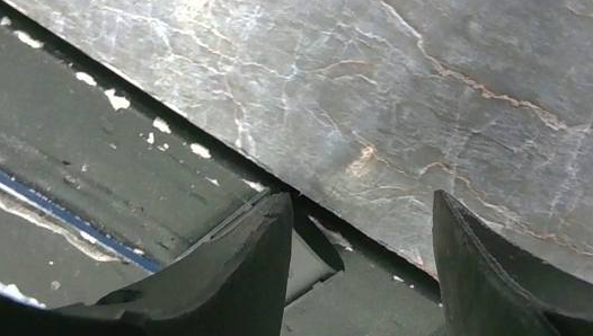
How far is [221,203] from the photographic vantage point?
18.1 cm

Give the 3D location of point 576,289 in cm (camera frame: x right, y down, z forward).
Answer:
(4.4, 1.9, 7.2)

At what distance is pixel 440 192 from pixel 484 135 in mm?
23

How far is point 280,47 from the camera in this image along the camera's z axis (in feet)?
0.486

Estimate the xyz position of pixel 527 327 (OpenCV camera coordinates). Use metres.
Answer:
(0.029, 0.020, 0.059)

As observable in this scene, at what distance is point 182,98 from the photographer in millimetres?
166

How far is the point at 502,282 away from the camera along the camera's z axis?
0.077 meters

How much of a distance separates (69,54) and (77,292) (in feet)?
0.335

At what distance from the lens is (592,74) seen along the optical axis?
0.126 m

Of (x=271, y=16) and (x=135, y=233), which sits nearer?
(x=271, y=16)

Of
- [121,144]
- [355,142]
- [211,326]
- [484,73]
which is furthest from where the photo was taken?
[121,144]

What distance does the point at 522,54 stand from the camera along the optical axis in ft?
0.422

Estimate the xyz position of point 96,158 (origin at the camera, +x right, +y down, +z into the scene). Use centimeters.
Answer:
(-7.1, -0.4, 18.7)

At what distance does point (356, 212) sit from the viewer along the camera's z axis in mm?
169

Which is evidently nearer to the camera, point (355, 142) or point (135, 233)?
point (355, 142)

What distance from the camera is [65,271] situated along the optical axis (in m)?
0.213

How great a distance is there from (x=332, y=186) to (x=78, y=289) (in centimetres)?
12.1

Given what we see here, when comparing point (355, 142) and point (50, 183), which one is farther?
point (50, 183)

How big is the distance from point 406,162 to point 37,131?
0.132 m

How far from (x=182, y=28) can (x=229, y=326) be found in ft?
0.332

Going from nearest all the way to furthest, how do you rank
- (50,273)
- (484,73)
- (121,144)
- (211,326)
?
(211,326) < (484,73) < (121,144) < (50,273)

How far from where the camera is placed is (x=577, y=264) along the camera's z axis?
15.6cm

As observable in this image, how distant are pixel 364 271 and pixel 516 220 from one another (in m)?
0.057
